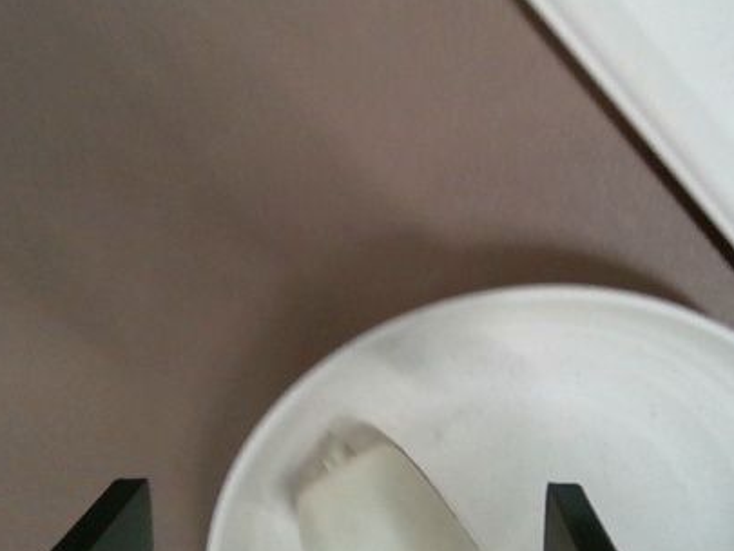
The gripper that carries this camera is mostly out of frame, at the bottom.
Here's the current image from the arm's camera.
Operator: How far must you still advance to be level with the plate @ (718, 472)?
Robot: 5.3 cm
